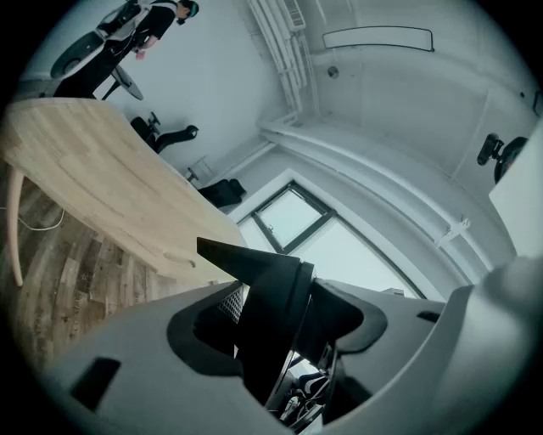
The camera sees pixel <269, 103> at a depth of 2139 millimeters.
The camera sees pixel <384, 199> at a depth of 1097 millimeters.
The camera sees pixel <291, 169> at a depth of 2013 millimeters.
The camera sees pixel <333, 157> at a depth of 1385 millimeters.
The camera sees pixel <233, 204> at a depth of 1988 millimeters.
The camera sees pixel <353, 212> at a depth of 1329 millimeters.
